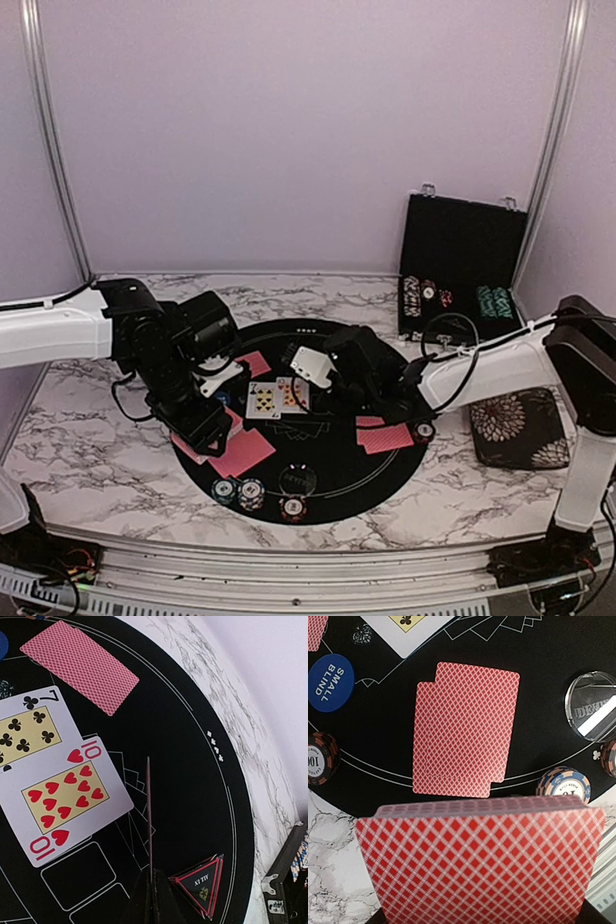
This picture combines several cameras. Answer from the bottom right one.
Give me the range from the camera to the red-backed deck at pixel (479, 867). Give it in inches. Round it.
2 inches
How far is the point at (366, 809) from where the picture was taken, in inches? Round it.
7 inches
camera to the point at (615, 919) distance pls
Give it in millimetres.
249 millimetres
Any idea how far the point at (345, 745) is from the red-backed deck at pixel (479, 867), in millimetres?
166 millimetres
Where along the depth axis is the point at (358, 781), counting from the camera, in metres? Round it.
0.18 metres
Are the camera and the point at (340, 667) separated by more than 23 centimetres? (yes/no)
no
